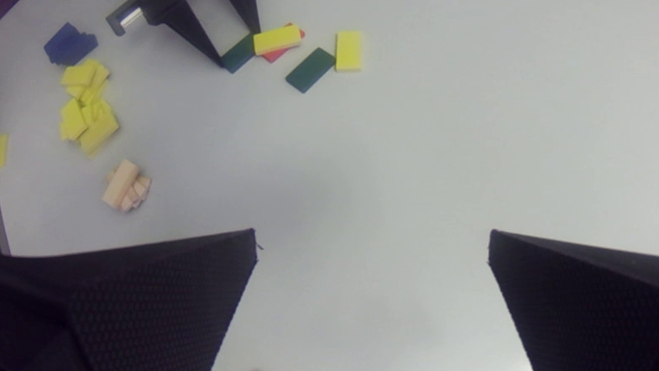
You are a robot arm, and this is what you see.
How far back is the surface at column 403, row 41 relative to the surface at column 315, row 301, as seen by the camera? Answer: ~63 mm
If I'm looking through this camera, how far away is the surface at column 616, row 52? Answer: ~293 mm
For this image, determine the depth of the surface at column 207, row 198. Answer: ~289 mm
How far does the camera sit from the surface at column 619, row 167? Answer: ~256 mm
